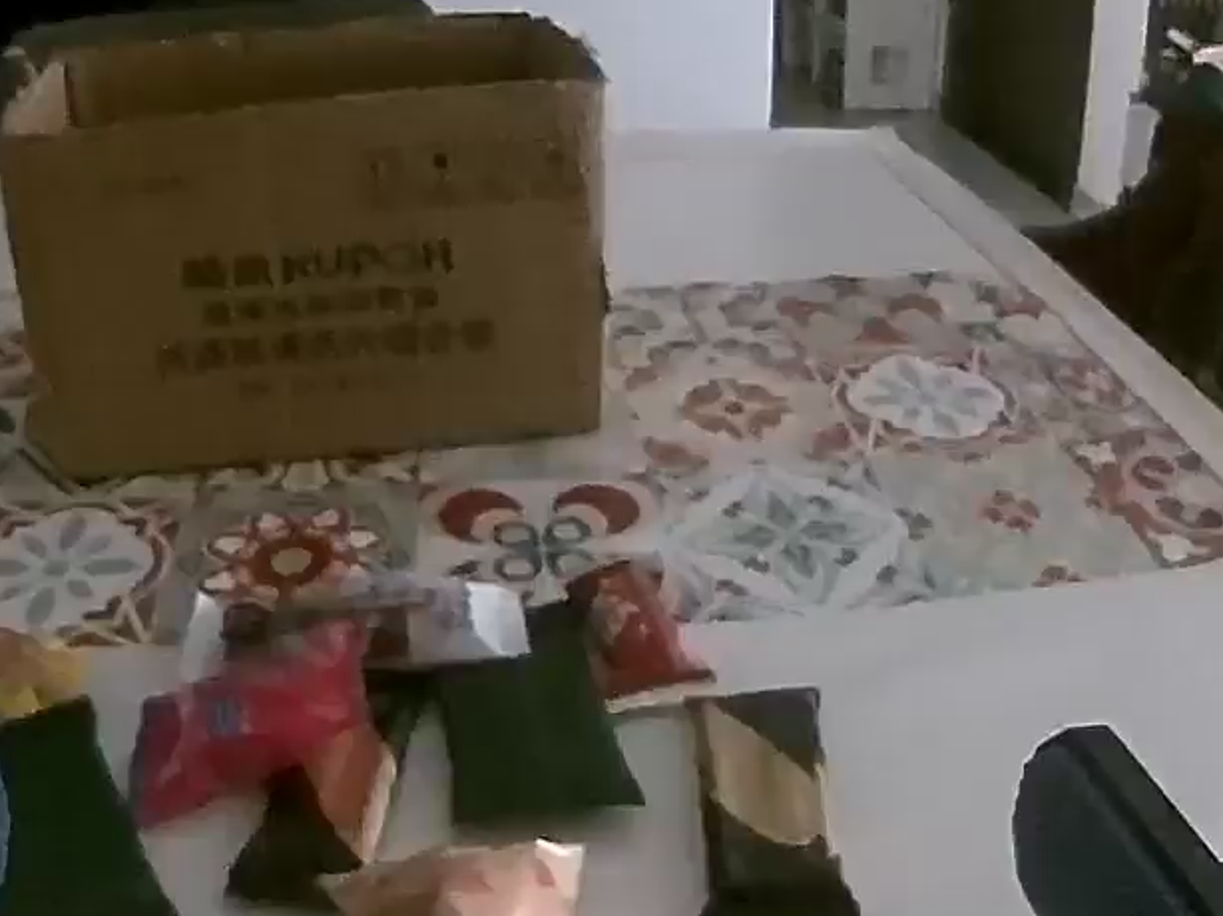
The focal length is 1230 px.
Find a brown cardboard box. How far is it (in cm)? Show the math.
Position in the image: (277, 239)
Edge pixels: (15, 268), (601, 215)
Size in pixels = √((601 - 15)² + (268 - 215)²) = 588 px
Real size ≈ 22.5 cm
Distance = focal length × real size / size in pixels = 1230 × 22.5 / 588 = 47.1 cm
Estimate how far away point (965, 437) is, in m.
0.50
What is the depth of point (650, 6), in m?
1.64
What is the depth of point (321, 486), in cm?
48.5
